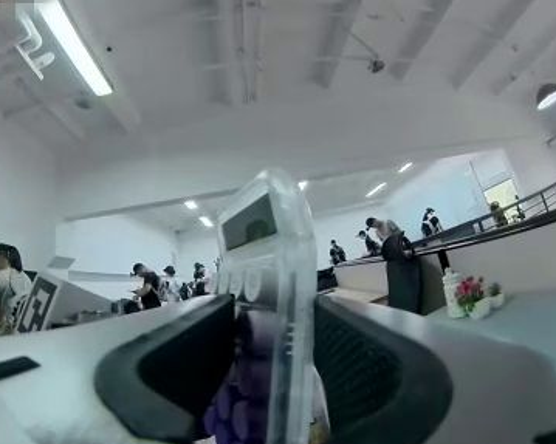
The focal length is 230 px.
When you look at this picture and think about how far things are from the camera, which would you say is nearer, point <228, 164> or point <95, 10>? Should be point <95, 10>.
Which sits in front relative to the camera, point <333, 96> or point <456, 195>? Point <333, 96> sits closer.
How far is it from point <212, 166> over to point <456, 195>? 5.36 meters or so.
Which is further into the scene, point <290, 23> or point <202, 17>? Point <290, 23> is farther.
